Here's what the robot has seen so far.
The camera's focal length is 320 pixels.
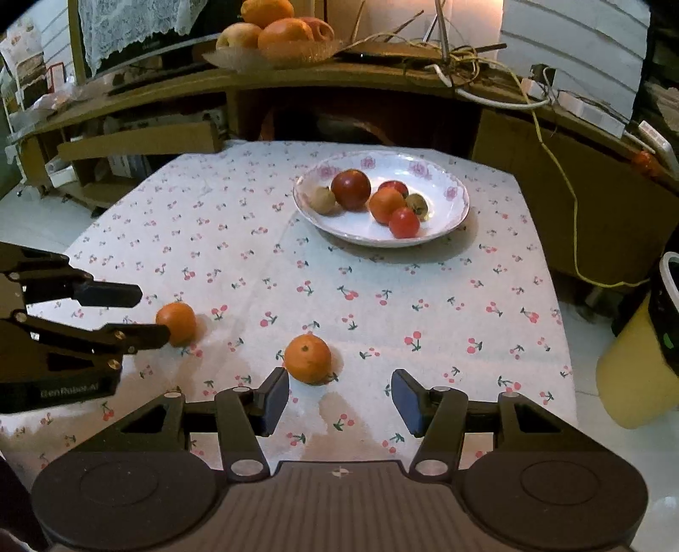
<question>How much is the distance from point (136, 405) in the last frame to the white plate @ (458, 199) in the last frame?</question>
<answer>Somewhere around 34.7 cm.</answer>
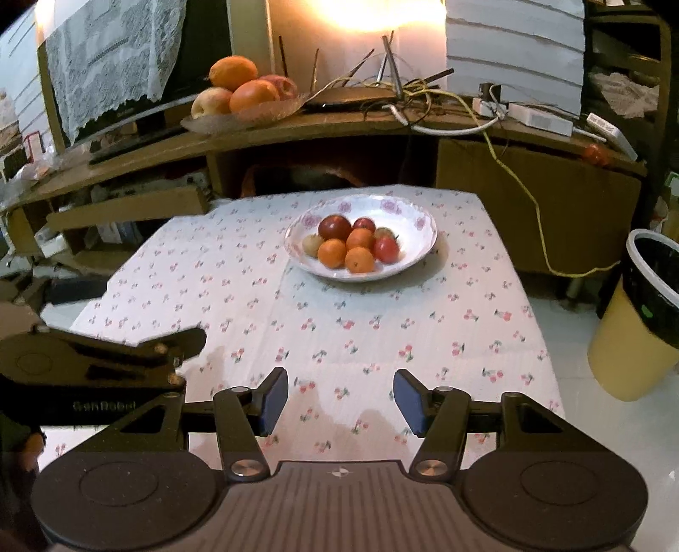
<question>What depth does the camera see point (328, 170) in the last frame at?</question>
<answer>52.7 cm, roughly.</answer>
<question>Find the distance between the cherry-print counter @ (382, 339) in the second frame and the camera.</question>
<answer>It's about 28.0 cm away.</answer>
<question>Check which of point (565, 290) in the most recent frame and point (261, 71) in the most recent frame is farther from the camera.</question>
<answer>Farther: point (565, 290) in the most recent frame</answer>
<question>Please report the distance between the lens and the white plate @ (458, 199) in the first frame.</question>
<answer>Estimated at 30.0 cm.</answer>
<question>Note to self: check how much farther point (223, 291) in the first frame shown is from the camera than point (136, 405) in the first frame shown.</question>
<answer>Point (223, 291) in the first frame shown is farther by 7.4 cm.</answer>
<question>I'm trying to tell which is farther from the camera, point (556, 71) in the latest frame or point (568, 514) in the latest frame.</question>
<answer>Point (556, 71) in the latest frame, it's more distant.</answer>
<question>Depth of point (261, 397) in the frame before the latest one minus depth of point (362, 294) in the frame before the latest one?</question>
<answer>That's about -16.1 cm.</answer>
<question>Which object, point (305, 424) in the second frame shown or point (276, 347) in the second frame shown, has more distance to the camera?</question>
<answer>Point (276, 347) in the second frame shown, it's more distant.</answer>
